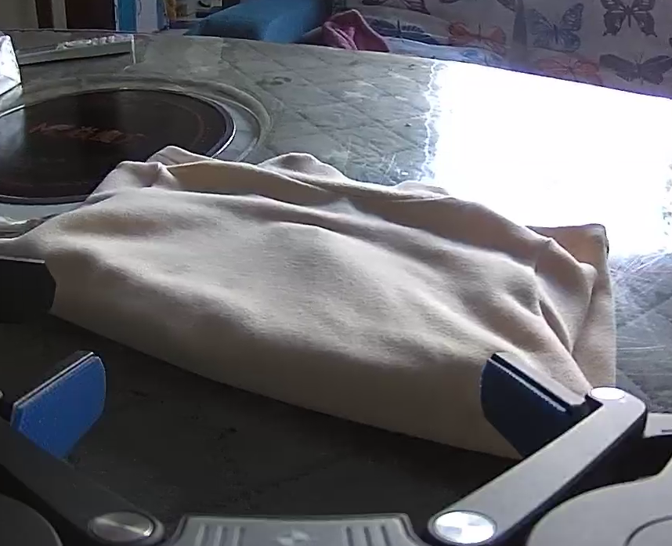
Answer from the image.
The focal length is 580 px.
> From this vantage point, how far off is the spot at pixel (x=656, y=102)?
590 millimetres
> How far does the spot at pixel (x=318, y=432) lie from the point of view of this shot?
203 millimetres
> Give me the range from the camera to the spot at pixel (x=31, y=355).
223 millimetres
